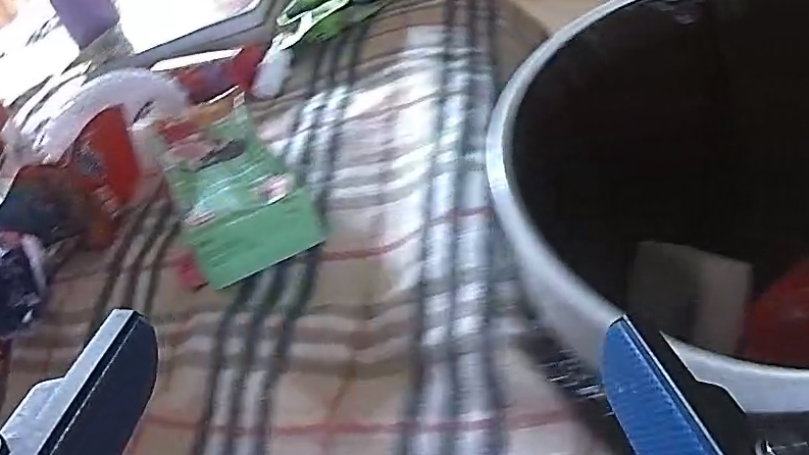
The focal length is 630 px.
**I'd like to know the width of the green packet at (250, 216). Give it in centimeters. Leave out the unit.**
4.5

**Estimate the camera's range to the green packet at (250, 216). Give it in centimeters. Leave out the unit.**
23.0

